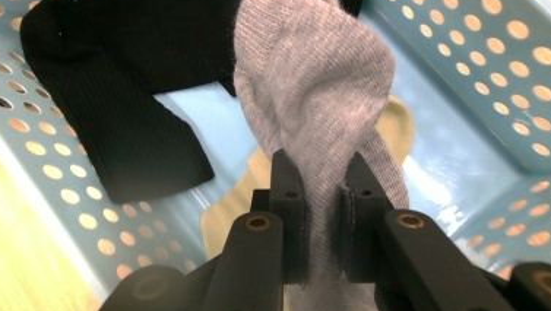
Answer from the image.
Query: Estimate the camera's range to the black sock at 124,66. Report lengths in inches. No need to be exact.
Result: Approximately 8 in.
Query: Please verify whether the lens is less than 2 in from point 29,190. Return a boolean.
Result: False
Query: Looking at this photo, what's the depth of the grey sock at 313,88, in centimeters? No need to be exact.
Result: Approximately 8 cm.
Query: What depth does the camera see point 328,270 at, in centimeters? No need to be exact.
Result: Approximately 9 cm.
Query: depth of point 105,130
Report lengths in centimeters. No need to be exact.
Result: Approximately 19 cm.
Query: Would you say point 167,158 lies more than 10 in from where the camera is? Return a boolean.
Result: False
